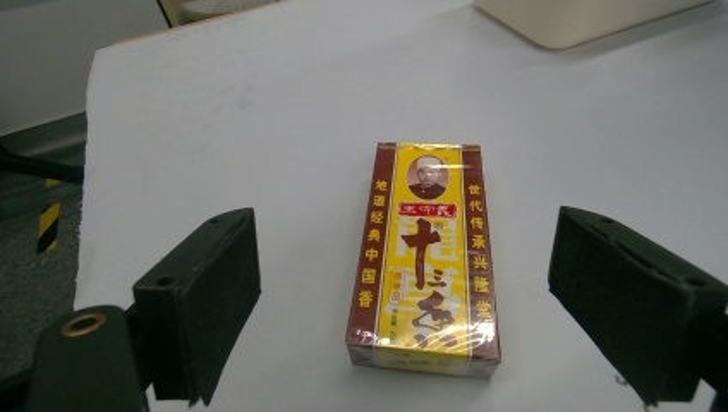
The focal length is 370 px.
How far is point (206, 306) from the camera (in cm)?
7.0
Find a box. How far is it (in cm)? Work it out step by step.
Location: (423, 320)
Edge pixels: (360, 257), (490, 261)
Size in the image = sqrt((490 - 360)**2 + (261 - 257)**2) = 130 px
Actual size ~ 5.7 cm
Depth = focal length * actual size / size in the image = 370 * 5.7 / 130 = 16.2 cm
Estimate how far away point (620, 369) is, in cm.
7.5
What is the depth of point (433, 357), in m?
0.143
